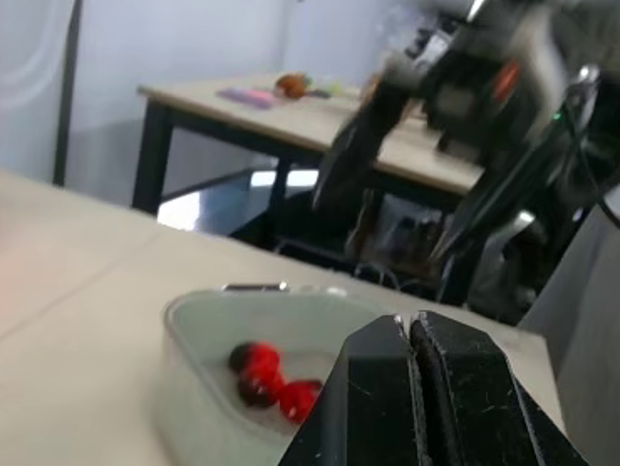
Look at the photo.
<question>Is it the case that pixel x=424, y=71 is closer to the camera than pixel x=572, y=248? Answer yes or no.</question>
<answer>Yes</answer>
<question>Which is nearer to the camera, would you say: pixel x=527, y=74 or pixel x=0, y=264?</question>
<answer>In the depth comparison of pixel x=527, y=74 and pixel x=0, y=264, the closer one is pixel x=527, y=74.</answer>
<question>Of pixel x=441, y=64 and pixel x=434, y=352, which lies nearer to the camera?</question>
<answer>Comparing pixel x=441, y=64 with pixel x=434, y=352, the nearer to the camera is pixel x=434, y=352.</answer>
